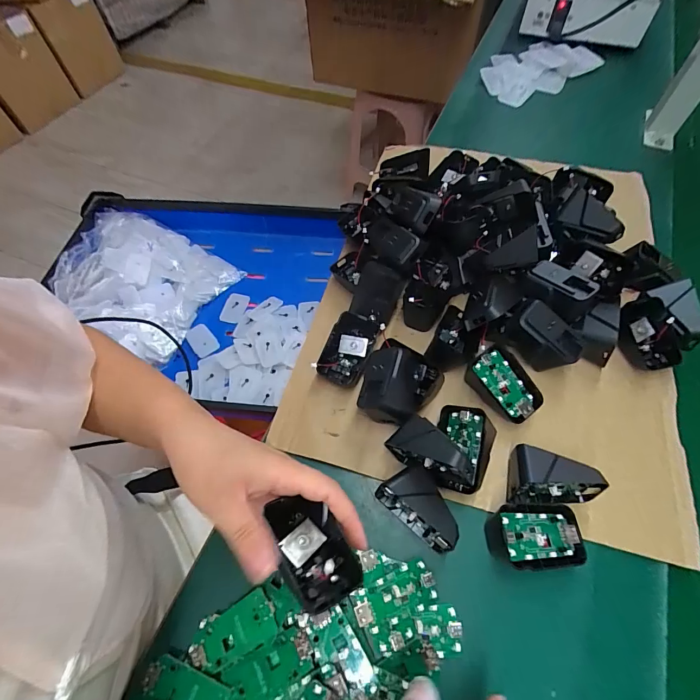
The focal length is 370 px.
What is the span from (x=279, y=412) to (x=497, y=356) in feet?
0.707

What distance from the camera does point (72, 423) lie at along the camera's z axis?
25.4 centimetres

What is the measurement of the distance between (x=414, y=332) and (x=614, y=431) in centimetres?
21.0

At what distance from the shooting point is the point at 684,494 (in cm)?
31.2

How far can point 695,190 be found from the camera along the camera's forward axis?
24.22 inches

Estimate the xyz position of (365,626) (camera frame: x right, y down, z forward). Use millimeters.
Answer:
(11, 201, 266)

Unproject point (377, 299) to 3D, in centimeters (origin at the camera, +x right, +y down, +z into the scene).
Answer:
(2.7, -5.0, 36.8)

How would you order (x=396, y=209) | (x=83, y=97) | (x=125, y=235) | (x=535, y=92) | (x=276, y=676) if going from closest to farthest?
(x=276, y=676), (x=396, y=209), (x=535, y=92), (x=125, y=235), (x=83, y=97)

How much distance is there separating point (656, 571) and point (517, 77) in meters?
0.765

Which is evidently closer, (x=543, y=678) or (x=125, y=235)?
(x=543, y=678)

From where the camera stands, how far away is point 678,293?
1.217 ft

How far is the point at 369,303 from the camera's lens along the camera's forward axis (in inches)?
14.61

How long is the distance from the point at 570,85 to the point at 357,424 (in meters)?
0.757

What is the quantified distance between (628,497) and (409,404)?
0.660 feet

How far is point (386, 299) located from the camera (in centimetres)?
36.5

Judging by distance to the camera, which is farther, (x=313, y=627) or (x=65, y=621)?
(x=313, y=627)

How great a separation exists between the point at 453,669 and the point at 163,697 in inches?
8.02

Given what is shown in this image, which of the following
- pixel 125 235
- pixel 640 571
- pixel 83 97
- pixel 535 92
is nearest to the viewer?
pixel 640 571

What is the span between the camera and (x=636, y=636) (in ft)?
0.871

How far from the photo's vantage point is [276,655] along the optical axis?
264mm

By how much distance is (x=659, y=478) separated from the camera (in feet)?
1.055

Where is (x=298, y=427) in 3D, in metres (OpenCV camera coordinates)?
(-0.049, 0.073, 0.348)

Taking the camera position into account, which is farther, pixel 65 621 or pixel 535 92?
pixel 535 92
